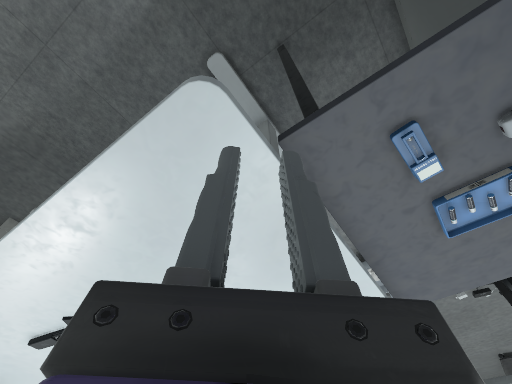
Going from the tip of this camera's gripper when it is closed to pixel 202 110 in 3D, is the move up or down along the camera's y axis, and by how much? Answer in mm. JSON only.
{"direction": "up", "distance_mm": 92}

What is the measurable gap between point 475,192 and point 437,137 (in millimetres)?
160

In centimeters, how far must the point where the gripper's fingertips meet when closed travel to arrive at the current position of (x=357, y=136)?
30.9

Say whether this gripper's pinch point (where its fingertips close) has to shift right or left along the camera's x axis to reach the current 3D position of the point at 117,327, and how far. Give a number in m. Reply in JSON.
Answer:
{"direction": "left", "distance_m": 0.030}

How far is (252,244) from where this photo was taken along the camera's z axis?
53.2 cm

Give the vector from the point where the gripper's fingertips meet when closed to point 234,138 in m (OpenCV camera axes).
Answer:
(-0.034, -0.059, 0.222)

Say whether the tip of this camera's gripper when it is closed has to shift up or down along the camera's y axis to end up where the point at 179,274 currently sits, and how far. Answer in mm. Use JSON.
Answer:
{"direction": "down", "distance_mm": 42}

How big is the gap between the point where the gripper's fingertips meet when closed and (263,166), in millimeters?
254

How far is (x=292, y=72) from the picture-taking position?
68.6 centimetres

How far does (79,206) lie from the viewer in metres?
0.465

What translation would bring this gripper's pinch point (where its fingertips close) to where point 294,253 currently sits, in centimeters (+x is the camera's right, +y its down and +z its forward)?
(1.1, 4.2, -7.0)

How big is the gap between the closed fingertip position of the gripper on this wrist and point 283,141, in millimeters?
270

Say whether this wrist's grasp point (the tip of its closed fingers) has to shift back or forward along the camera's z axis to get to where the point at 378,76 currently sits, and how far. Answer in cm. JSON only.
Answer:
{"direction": "forward", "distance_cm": 20.5}

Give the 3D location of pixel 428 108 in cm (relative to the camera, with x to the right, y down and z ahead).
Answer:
(25.7, -12.4, 39.6)

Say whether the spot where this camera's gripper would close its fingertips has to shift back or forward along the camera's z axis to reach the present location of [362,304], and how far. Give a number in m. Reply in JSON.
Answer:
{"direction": "back", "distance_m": 0.105}

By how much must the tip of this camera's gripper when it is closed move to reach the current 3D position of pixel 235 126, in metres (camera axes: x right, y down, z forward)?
(-0.032, -0.073, 0.211)

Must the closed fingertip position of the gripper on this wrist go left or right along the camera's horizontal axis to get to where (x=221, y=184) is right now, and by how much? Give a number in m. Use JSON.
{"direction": "left", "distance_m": 0.018}

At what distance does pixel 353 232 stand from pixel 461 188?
20.6 cm

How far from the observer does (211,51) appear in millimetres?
992

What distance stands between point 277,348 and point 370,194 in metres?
0.491
